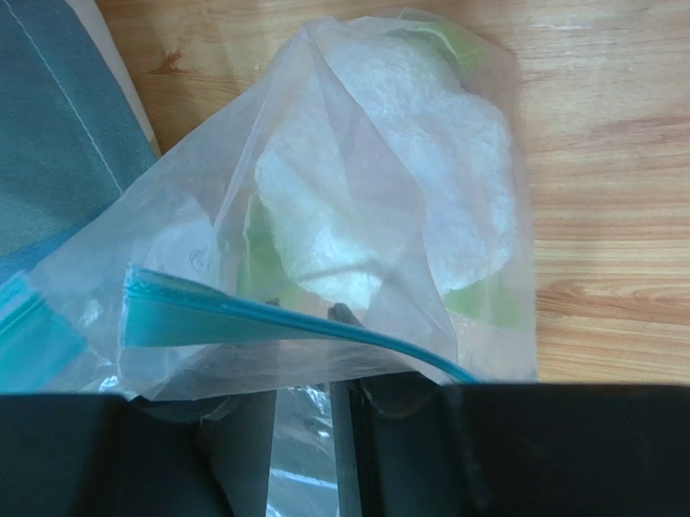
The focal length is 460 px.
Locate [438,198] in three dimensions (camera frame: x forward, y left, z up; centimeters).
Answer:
(22.8, -4.4, 2.9)

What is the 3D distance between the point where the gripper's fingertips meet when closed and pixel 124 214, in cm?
10.5

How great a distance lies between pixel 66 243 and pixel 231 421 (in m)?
0.166

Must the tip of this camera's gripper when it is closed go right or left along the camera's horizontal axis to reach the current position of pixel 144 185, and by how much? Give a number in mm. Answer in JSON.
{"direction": "left", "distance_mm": 78}

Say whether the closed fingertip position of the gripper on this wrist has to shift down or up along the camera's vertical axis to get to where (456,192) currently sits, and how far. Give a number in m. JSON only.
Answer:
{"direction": "up", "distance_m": 0.048}

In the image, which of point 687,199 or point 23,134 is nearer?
point 23,134

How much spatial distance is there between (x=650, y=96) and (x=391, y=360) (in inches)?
7.20

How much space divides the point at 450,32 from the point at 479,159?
0.057 m

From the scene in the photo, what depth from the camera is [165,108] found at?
257mm

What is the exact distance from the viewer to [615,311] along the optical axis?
0.263 m

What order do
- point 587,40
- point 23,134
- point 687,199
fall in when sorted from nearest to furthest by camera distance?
point 23,134, point 587,40, point 687,199

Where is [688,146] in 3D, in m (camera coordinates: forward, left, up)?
(0.210, -0.146, 0.048)

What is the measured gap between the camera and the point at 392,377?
3.39 inches

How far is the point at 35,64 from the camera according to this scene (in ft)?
0.551

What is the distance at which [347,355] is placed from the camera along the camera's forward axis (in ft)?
0.314

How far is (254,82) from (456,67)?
101 mm

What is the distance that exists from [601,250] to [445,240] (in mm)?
80

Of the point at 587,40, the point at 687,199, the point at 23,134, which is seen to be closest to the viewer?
the point at 23,134

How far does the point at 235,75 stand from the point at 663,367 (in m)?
0.286

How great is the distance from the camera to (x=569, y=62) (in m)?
0.202

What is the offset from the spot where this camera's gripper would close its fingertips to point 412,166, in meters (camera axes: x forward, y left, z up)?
(0.071, -0.045, 0.059)

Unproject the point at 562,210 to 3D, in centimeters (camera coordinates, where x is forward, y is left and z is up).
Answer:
(23.8, -10.7, 2.4)

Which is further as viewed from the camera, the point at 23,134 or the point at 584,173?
the point at 584,173

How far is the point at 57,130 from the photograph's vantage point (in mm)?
178

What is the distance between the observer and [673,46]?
191 mm

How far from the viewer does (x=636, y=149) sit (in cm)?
21.5

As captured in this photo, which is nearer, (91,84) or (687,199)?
(91,84)
